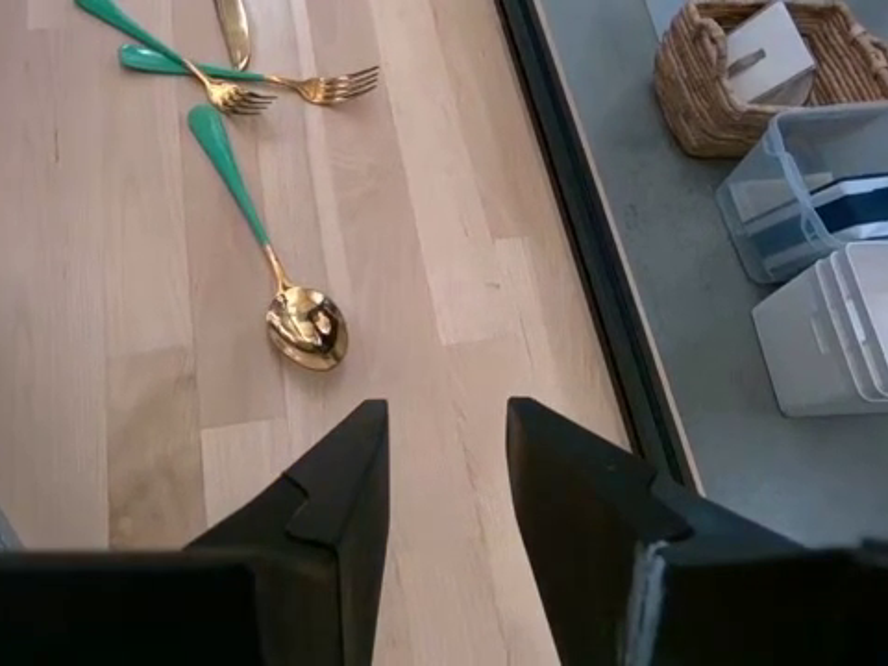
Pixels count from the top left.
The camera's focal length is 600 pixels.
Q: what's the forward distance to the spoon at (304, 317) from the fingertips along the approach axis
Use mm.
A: about 220 mm
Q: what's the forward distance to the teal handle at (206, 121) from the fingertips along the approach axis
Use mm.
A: about 313 mm
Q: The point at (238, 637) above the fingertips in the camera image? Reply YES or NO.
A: NO
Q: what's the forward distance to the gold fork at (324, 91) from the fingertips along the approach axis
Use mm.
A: about 344 mm
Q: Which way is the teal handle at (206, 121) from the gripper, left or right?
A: left
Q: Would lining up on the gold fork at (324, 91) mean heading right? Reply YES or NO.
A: NO
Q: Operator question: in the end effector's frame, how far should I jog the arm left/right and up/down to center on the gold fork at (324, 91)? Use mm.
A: 53 mm left, 64 mm up
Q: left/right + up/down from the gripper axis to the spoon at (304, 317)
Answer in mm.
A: 56 mm left, 55 mm down
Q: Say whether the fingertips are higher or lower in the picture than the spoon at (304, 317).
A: lower
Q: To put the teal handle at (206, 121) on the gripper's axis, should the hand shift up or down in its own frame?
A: up
